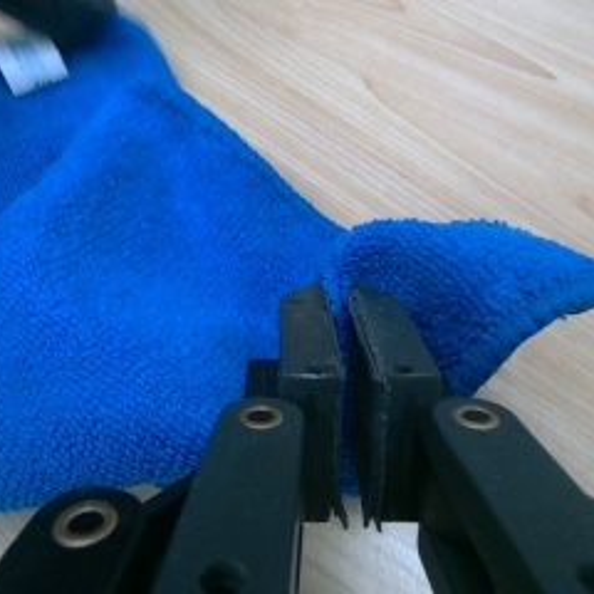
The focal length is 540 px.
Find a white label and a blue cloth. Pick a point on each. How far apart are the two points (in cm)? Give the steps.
White label: pixel (28, 58), depth ≈ 19.6 cm
Blue cloth: pixel (40, 248), depth ≈ 15.2 cm
Difference across the image ≈ 7.8 cm
Depth difference = 19.6 - 15.2 = 4.4 cm
Distance = √(difference across the image² + depth difference²) = √(7.8² + 4.4²) = 9.0 cm
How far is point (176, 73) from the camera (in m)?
0.22
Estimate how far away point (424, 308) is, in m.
0.11
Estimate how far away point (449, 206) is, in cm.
18.1
